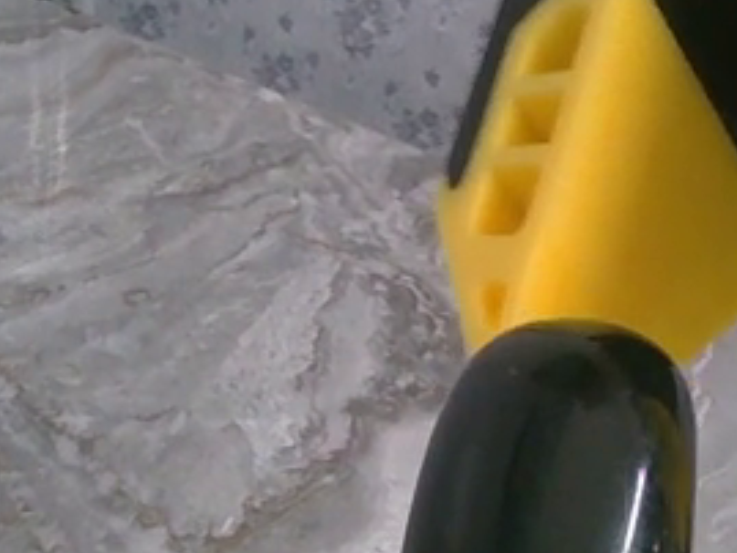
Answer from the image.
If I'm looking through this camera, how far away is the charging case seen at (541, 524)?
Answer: around 6.5 cm
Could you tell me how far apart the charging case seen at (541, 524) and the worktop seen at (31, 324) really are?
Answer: around 45.4 cm
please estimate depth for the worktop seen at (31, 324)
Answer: around 49.0 cm
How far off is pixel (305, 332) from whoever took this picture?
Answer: around 51.7 cm
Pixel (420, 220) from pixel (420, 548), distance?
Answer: around 55.2 cm
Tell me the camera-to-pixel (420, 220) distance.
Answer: around 61.8 cm
